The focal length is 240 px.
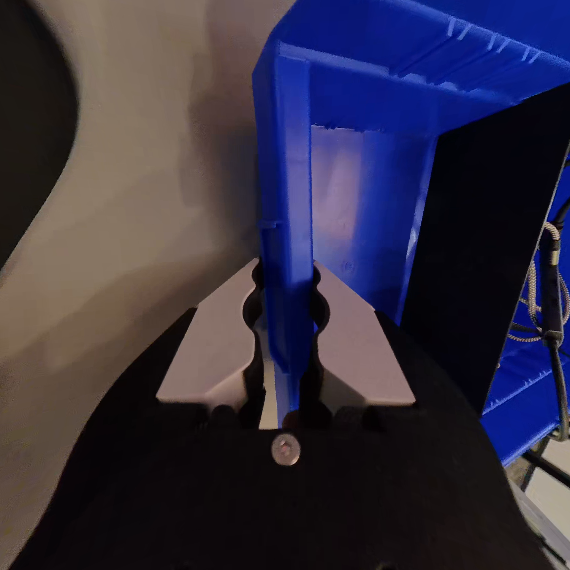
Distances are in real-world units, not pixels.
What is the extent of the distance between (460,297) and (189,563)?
199mm

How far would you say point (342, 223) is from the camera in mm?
171

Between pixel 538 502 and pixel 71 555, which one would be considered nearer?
pixel 71 555

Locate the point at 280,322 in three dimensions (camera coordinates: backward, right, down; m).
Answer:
(-0.123, -0.002, 0.019)

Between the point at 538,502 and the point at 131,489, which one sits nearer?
the point at 131,489

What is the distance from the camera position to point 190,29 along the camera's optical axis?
0.367 feet

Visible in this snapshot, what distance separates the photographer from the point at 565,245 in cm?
22.5

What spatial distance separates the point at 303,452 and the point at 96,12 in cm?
17.5

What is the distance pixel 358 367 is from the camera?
0.234 feet

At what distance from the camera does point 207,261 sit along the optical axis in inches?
5.59

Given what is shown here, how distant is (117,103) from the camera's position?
108 mm

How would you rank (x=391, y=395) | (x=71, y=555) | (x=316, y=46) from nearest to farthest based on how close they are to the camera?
1. (x=71, y=555)
2. (x=391, y=395)
3. (x=316, y=46)

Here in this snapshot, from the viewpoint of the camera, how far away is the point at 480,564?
37mm

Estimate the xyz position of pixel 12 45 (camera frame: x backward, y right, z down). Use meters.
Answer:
(-0.082, -0.094, -0.082)

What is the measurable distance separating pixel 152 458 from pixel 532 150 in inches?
8.54

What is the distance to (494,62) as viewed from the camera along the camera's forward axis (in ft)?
0.356

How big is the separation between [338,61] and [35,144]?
0.125 metres
